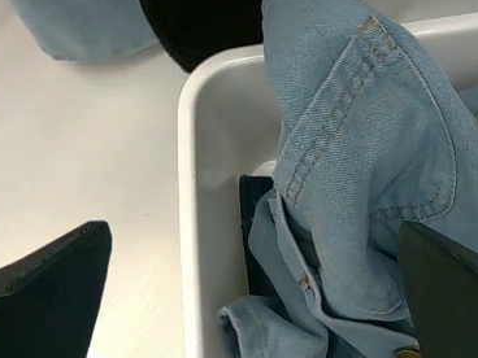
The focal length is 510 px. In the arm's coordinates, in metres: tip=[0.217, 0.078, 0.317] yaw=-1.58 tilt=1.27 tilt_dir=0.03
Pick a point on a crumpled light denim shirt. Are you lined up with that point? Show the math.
Crumpled light denim shirt: pixel (383, 148)
Going straight down, the gripper lands at: (290, 309)
Gap right in the picture: about 0.051 m
Gap up in the picture: about 0.060 m
Picture right, in the arm's axes = (cos(yaw), sin(yaw)) = (cos(-1.58), sin(-1.58)) = (-0.009, -1.000)
Picture up, in the arm's axes = (-sin(yaw), cos(yaw)) = (1.000, -0.009)
Move = gap right * picture right + gap up * picture up = 0.051 * (-0.009, -1.000) + 0.060 * (1.000, -0.009) = (0.060, -0.052) m
Target = tip + move = (0.217, 0.078) + (0.060, -0.052) = (0.277, 0.026) m
Length of the move = sqrt(0.060^2 + (-0.052)^2) = 0.079 m
Lined up (within 0.02 m)? 0.079 >= 0.02, so no
